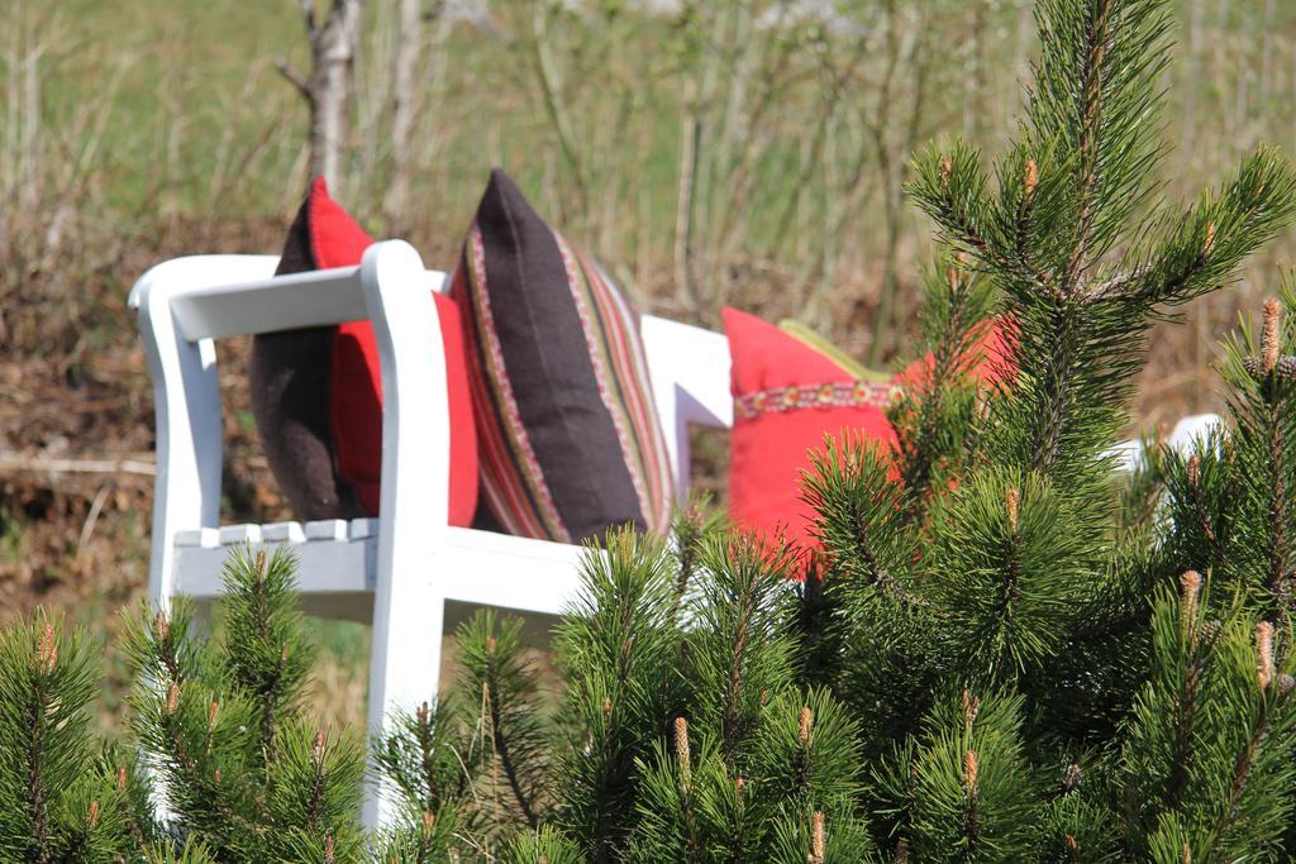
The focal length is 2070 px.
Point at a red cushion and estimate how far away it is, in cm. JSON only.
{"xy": [367, 375], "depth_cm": 267.3}
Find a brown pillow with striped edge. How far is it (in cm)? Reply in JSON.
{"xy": [554, 382], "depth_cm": 265.5}
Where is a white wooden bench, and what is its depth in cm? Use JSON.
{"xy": [418, 459], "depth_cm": 242.1}
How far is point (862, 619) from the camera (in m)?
1.921
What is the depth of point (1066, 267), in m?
1.861
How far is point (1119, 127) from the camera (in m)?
1.854
